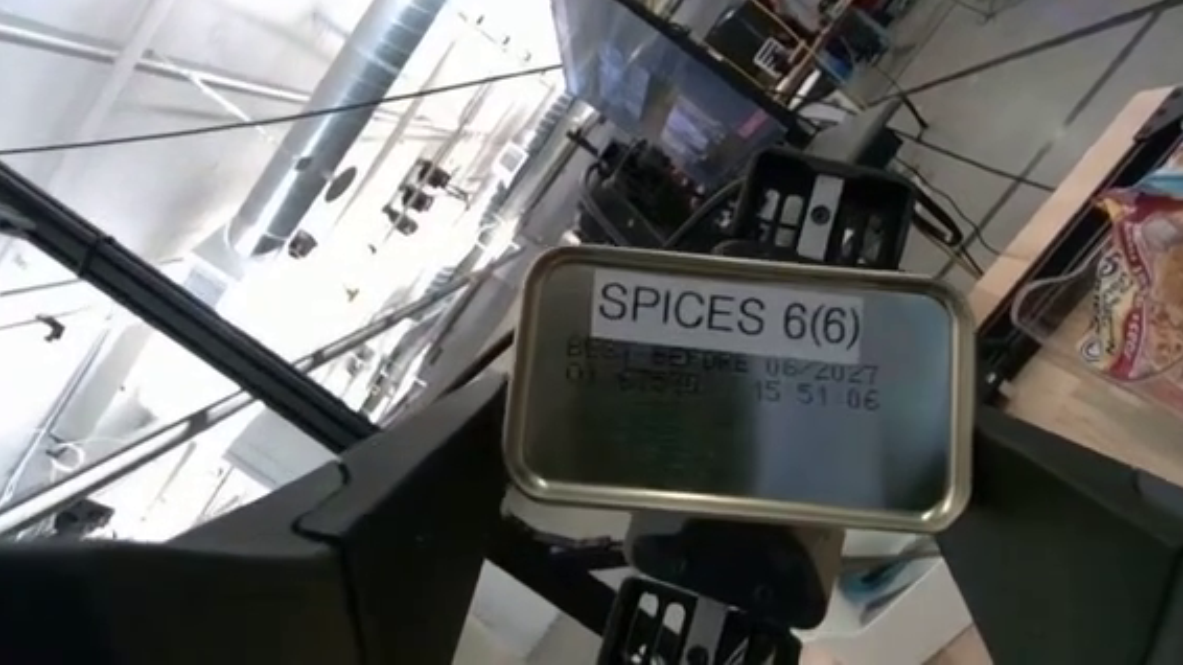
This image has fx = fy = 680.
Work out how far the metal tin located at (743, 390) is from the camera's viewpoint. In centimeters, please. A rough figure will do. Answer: 8 cm
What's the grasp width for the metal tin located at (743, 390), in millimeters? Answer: 32 mm
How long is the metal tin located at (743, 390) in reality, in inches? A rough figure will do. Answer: 2 in
